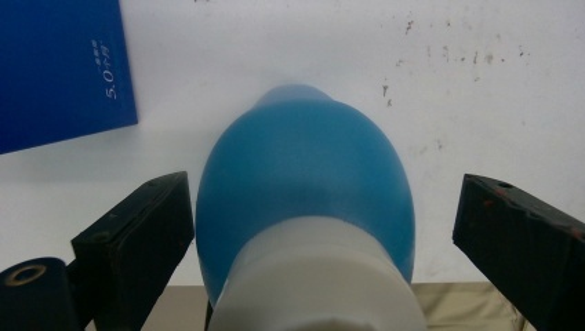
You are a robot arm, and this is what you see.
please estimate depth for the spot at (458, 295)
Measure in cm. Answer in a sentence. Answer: I'd say 37.8 cm.
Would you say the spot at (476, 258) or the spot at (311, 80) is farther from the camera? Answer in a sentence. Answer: The spot at (311, 80) is the farther one.
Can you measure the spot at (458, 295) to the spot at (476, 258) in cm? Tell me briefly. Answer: About 35.8 cm, straight-line.
